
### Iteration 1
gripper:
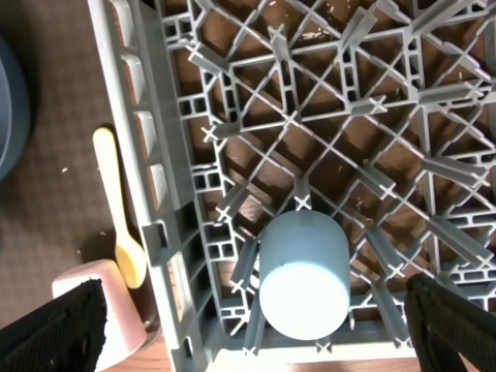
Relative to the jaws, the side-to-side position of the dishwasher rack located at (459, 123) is 16.5 centimetres right.
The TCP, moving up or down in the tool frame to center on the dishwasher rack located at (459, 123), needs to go 0.5 centimetres up.

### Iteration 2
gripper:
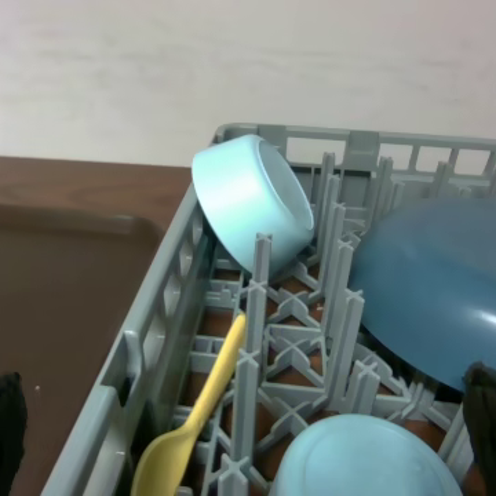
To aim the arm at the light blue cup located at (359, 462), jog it 3.9 centimetres right and 4.9 centimetres down.
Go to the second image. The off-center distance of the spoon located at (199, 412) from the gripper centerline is 2.1 centimetres left.
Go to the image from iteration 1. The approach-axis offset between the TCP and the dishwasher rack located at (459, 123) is 18.9 centimetres.
